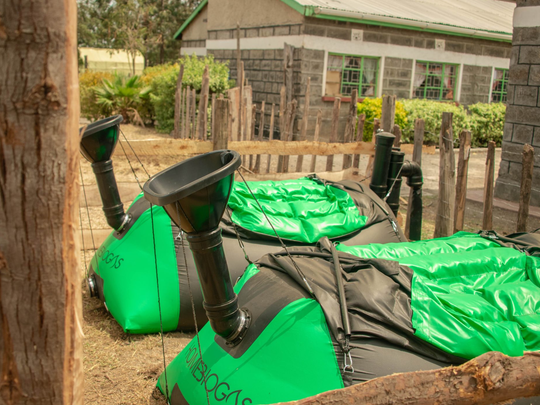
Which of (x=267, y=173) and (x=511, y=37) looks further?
(x=511, y=37)

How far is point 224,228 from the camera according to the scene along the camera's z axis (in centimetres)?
415

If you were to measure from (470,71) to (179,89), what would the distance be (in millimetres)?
8544

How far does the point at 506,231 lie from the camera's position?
6735 millimetres

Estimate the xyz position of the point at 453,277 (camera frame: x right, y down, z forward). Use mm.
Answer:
(1057, 428, 3159)

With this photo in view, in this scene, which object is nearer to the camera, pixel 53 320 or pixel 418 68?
pixel 53 320

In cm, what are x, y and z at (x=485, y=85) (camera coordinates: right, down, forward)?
(620, -338, 1567)

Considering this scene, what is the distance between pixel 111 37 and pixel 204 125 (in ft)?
61.8

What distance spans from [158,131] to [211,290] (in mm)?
11889

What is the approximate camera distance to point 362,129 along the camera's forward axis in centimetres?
747

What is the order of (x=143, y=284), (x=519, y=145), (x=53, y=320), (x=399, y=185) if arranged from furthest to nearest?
(x=519, y=145), (x=399, y=185), (x=143, y=284), (x=53, y=320)

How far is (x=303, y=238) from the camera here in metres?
4.23

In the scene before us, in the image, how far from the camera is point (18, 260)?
1387 mm

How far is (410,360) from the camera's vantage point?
2.61 meters

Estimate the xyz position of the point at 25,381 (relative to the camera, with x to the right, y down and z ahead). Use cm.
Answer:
(-66, 48, 146)

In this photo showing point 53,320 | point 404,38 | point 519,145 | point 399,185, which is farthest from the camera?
point 404,38

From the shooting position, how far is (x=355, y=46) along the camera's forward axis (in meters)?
12.9

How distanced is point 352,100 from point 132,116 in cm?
854

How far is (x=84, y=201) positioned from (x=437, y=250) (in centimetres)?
463

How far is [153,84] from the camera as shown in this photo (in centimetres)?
1421

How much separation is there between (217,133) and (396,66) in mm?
9146

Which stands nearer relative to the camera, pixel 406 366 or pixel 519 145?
pixel 406 366

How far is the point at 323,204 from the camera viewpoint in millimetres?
4669
